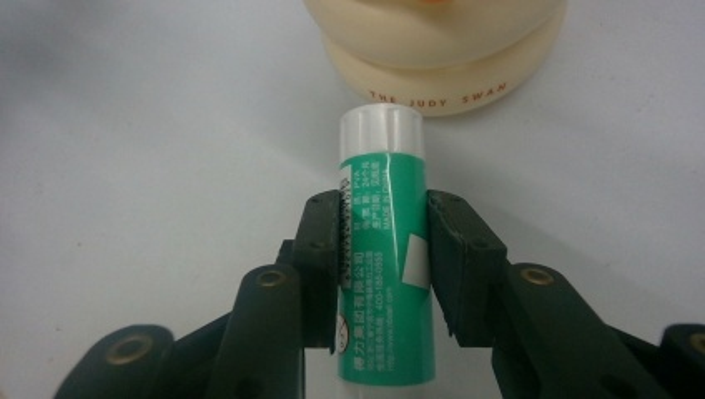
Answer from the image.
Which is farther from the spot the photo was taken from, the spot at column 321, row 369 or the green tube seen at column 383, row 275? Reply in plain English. Measured from the camera, the farther of the spot at column 321, row 369 and the green tube seen at column 383, row 275 is the spot at column 321, row 369.
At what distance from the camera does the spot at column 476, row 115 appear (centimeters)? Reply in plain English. The distance between the lens and the spot at column 476, row 115 is 16.0 cm.
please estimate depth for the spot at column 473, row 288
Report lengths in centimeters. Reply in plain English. The range from the camera to the spot at column 473, row 288 is 7.3 cm.
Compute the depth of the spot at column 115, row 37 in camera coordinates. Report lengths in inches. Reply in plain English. The distance between the lens and the spot at column 115, row 37 is 9.4 in.
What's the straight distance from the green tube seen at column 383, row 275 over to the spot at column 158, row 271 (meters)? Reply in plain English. In the real scene, the green tube seen at column 383, row 275 and the spot at column 158, row 271 are separated by 0.138 m, point to point.
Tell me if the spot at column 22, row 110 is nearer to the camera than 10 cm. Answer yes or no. no
